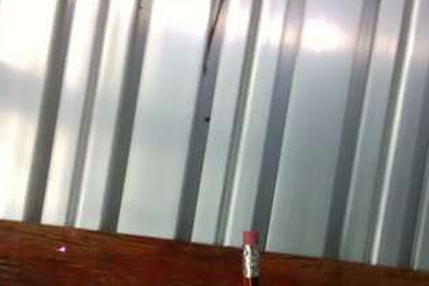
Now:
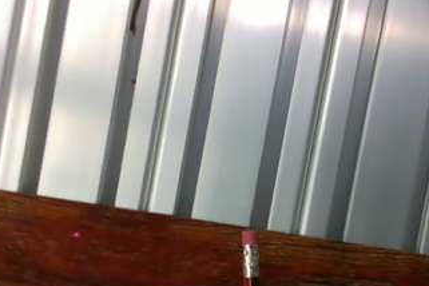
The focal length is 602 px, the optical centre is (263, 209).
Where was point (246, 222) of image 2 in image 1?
[319, 253]
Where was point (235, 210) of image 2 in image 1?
[309, 242]
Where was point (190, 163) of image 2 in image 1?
[264, 198]
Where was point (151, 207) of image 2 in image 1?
[226, 242]
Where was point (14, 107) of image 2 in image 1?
[92, 149]
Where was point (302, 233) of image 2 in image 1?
[374, 262]
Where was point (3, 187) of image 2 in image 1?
[84, 227]
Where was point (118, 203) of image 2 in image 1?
[194, 239]
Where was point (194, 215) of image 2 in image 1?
[268, 248]
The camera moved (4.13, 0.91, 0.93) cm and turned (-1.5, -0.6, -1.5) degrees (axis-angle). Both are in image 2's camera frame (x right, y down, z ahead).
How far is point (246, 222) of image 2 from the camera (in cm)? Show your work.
In image 1: (319, 253)
Lens distortion: small
Corrected for the turn = (319, 253) rotated by (1.5, 0.6, 1.5) degrees = (324, 239)
Parallax in x = 324 - 246 = 78 px
Pixels from centre = 324 - 263 = 61 px
Depth = (focal length * move right - pixels from centre * move ahead) / parallax = (602 * 4.13 - 61 * 0.93) / 78 = (2486.26 - 56.73) / 78 = 2429.53 / 78 = 31.1 cm
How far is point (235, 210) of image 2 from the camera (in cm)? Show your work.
In image 1: (309, 242)
Lens distortion: small
Corrected for the turn = (309, 242) rotated by (1.5, 0.6, 1.5) degrees = (315, 228)
Parallax in x = 315 - 235 = 80 px
Pixels from centre = 315 - 263 = 52 px
Depth = (focal length * move right - pixels from centre * move ahead) / parallax = (602 * 4.13 - 52 * 0.93) / 80 = (2486.26 - 48.36) / 80 = 2437.9 / 80 = 30.5 cm
